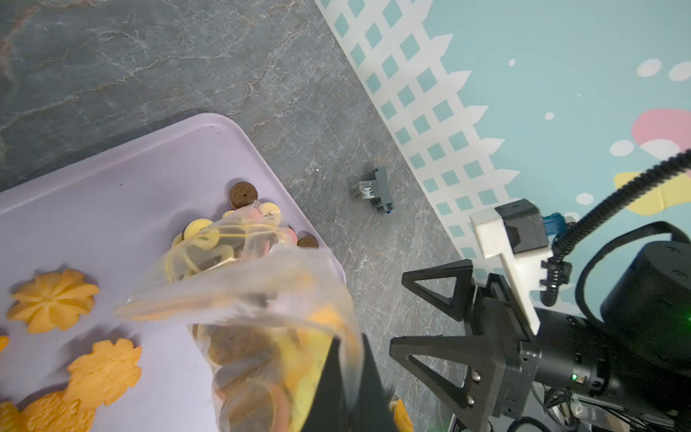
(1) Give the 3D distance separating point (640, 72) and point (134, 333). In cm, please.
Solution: 59.9 cm
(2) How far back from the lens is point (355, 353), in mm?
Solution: 82 mm
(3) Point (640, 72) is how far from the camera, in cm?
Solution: 29.1 cm
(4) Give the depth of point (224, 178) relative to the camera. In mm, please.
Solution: 285 mm
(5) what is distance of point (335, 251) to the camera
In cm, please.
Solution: 35.8 cm
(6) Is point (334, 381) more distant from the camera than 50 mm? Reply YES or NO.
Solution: YES
